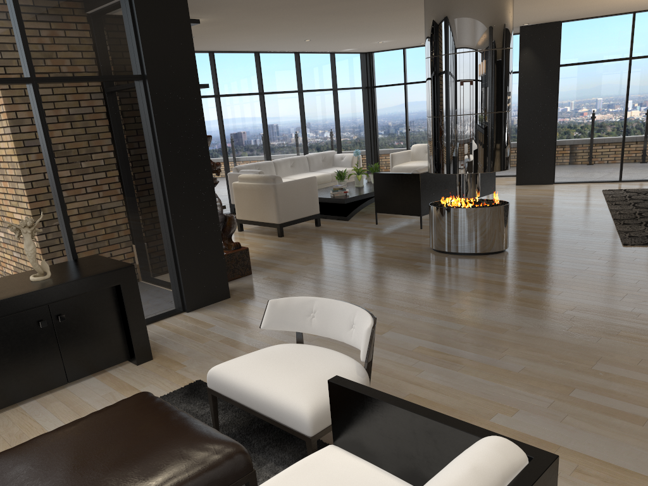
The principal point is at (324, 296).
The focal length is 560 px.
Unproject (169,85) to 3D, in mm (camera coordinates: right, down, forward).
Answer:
(-1278, -1754, 4634)

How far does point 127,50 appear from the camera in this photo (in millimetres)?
4442

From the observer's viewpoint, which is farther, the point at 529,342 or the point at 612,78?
the point at 612,78

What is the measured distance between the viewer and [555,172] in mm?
10298

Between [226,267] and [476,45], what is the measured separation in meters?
3.35

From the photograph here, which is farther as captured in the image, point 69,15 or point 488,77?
point 488,77

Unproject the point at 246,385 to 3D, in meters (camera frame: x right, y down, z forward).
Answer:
(-0.38, 0.43, 2.73)

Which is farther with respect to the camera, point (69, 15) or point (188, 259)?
point (188, 259)

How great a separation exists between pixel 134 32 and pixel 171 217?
1471mm

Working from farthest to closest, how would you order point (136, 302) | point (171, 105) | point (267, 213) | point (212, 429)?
1. point (267, 213)
2. point (171, 105)
3. point (136, 302)
4. point (212, 429)

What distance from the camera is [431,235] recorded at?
21.1ft

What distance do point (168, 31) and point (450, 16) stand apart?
2740 millimetres

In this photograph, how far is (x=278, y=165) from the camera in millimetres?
10341

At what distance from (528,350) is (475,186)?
9.14 ft

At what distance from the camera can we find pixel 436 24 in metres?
5.60

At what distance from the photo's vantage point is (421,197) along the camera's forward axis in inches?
296

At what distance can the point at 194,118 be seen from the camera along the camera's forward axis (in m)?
4.85

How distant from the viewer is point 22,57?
12.9 ft

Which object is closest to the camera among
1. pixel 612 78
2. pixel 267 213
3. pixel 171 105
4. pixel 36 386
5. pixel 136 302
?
pixel 36 386

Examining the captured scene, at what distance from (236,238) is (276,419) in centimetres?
574

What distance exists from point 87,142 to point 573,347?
3883mm

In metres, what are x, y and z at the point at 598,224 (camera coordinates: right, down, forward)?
(3.47, -0.91, 7.05)

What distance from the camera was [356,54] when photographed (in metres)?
11.8
